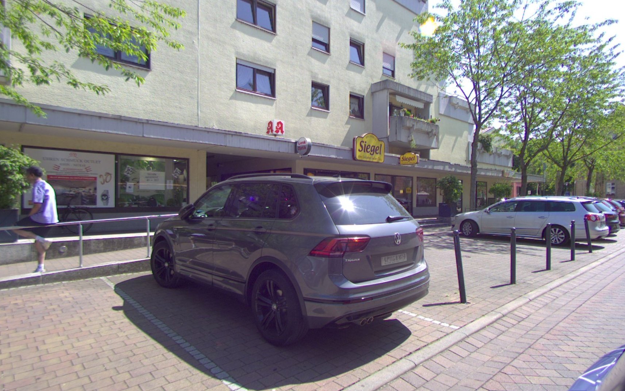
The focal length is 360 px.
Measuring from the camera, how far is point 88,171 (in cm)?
1076

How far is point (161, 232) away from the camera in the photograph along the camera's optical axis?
542cm

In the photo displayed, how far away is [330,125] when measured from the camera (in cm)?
1765

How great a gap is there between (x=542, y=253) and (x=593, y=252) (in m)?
1.46

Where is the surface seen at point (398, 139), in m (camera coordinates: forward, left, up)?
(18.74, -4.37, 2.74)

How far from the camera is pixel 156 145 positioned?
39.1 ft

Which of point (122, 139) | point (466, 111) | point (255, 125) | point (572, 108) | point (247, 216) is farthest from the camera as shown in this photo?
point (466, 111)

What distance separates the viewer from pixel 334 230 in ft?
10.5

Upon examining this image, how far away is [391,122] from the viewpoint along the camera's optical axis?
1906 cm

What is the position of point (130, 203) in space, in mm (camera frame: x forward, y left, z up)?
(12124, 6185, -259)

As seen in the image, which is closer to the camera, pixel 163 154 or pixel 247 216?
pixel 247 216

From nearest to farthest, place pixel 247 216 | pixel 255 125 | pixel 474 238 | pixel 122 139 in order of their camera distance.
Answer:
pixel 247 216 → pixel 122 139 → pixel 474 238 → pixel 255 125

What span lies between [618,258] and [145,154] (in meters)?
13.7

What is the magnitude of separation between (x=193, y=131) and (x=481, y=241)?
954 centimetres

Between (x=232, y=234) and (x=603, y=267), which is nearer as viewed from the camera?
(x=232, y=234)

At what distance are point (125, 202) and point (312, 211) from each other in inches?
421

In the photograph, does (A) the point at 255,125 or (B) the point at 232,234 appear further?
(A) the point at 255,125

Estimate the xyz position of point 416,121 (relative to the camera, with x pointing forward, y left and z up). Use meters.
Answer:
(19.49, -5.49, 3.75)

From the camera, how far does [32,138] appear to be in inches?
385

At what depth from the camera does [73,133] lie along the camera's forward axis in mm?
9652

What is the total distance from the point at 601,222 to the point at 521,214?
204 cm

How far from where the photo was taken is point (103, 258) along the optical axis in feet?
23.8

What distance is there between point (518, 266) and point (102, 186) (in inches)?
447
